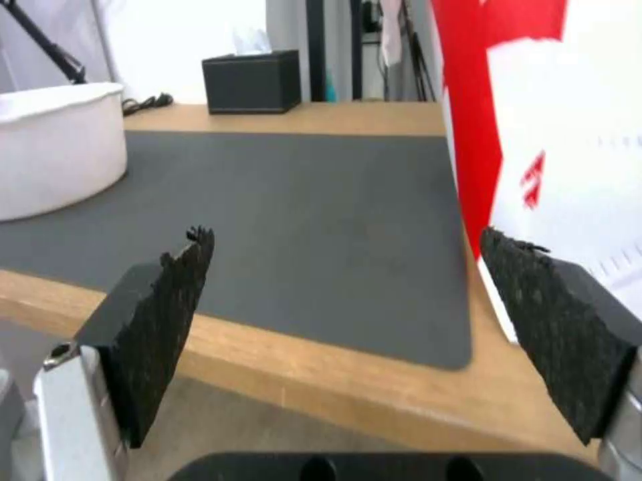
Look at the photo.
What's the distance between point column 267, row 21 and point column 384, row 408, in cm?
Looks like 87 cm.
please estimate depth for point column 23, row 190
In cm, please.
Approximately 39 cm.
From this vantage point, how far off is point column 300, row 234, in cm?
34 cm or so.
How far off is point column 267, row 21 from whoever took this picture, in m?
It's 0.86 m away.
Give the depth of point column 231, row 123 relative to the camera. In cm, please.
72 cm.
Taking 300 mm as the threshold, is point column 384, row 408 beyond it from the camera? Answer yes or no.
No
